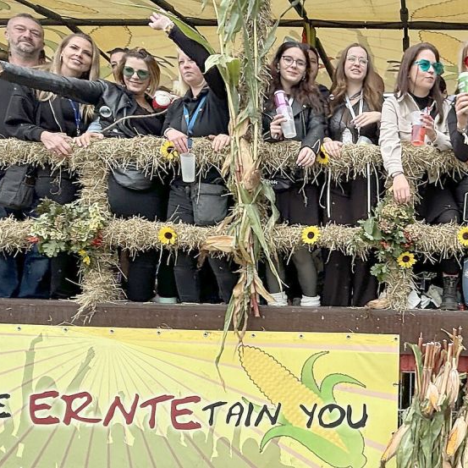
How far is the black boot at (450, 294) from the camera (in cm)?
311.1
